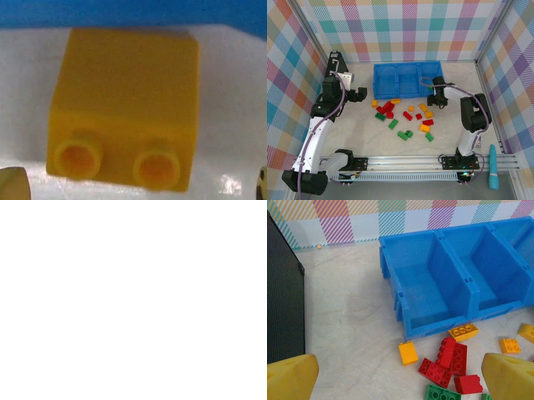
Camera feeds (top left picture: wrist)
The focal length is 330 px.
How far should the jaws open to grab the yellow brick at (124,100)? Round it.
~3 cm.
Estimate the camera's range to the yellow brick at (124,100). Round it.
~7 cm.
